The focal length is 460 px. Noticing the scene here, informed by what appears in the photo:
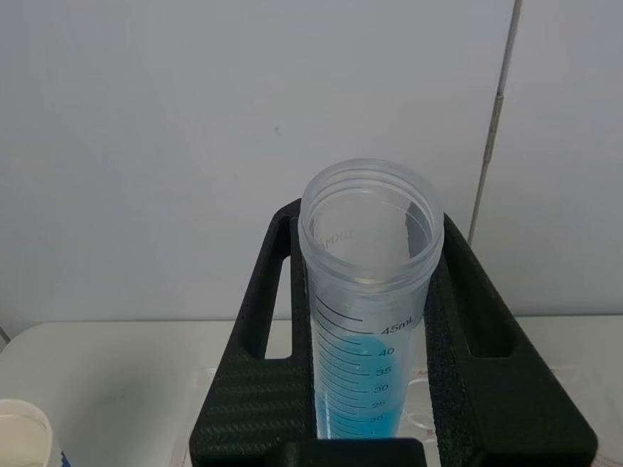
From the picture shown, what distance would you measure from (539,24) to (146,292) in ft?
1.117

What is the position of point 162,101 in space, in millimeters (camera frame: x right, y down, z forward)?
(-87, -77, 270)

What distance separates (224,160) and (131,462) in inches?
8.82

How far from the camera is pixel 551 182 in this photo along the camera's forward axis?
0.294 m

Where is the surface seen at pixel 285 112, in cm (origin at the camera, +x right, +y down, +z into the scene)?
(-1.5, -7.1, 27.0)

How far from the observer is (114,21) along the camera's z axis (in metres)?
0.240

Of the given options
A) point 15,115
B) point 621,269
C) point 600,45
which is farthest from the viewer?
point 621,269

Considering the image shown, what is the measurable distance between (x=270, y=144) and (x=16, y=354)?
308 millimetres

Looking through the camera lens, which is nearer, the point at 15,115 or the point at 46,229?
the point at 15,115

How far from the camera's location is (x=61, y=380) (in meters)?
0.381

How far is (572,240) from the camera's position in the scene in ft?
1.077

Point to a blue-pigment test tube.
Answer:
(367, 313)

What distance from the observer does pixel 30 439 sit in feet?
0.843

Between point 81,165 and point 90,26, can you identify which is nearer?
point 90,26

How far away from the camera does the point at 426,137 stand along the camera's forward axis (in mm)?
277

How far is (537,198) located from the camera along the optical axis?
11.92 inches

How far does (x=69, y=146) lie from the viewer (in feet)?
0.971

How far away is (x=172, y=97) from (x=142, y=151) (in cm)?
4.7
